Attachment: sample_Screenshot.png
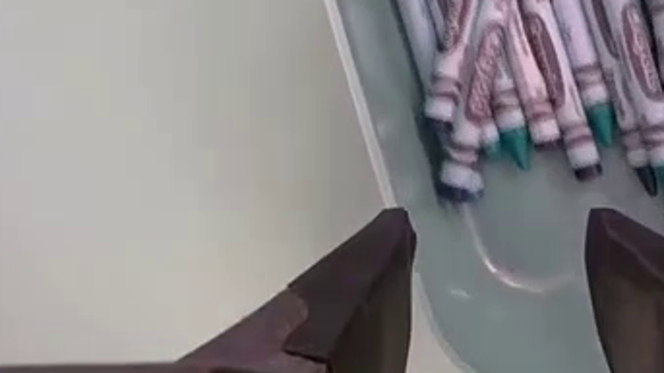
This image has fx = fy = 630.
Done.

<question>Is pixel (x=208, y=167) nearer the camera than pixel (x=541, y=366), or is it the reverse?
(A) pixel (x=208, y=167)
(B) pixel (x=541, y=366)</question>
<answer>B</answer>
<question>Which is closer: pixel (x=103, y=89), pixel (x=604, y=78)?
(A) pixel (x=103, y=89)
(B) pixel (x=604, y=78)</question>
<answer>B</answer>
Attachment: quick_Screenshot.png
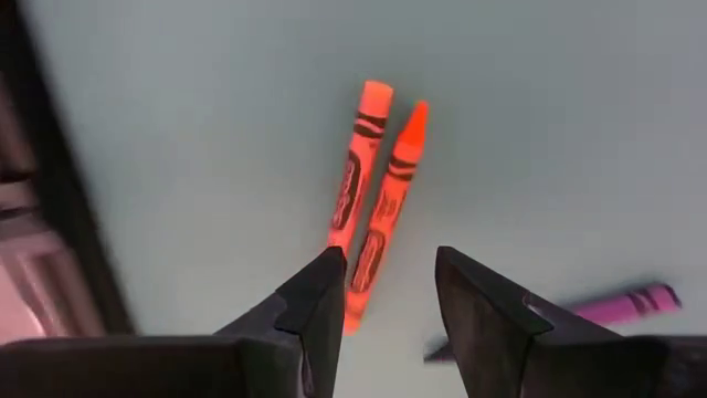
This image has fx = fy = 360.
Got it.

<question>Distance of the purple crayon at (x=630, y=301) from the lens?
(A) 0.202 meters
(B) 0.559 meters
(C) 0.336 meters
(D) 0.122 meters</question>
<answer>D</answer>
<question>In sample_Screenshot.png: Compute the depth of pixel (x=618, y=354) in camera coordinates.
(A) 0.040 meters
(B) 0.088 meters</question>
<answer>B</answer>
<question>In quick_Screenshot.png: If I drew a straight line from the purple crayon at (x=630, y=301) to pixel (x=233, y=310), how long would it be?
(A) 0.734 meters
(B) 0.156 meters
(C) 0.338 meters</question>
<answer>B</answer>
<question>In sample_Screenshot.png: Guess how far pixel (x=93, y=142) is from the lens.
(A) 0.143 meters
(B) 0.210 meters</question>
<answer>B</answer>
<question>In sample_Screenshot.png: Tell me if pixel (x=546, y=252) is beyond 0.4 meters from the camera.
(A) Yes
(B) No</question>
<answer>B</answer>
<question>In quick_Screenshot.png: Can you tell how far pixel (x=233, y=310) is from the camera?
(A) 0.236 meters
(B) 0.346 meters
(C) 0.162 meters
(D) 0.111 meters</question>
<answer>C</answer>
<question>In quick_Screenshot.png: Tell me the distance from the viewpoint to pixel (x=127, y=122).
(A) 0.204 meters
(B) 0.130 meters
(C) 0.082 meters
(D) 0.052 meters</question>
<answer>B</answer>
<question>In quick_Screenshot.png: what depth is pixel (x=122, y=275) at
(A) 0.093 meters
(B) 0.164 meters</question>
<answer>B</answer>
